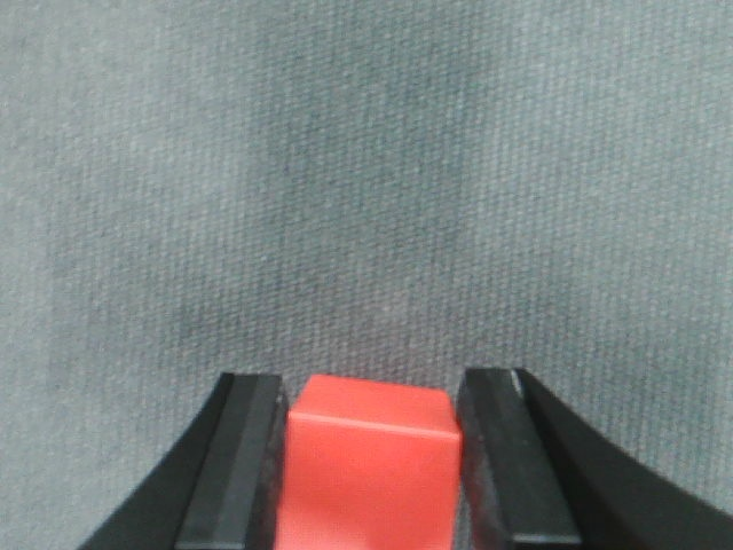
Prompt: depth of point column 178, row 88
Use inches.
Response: 5.6 in

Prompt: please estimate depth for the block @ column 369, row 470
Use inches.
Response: 3.9 in

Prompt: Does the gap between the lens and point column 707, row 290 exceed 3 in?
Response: Yes

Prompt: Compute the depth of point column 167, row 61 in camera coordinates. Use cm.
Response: 14.2 cm

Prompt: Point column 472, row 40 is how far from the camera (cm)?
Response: 13.9 cm

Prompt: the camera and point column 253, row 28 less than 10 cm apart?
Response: No

